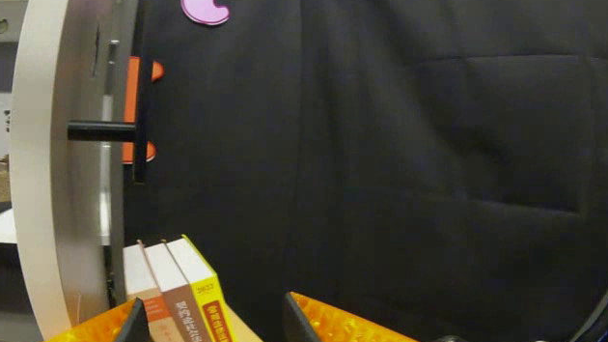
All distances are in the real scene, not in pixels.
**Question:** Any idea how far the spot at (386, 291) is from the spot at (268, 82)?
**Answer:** about 0.747 meters

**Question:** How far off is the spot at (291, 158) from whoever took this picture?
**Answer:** about 0.929 meters

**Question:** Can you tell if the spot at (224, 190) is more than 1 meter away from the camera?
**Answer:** no

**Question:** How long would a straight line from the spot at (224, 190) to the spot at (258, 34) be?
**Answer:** about 0.522 meters

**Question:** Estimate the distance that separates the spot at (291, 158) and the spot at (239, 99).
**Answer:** about 0.256 meters

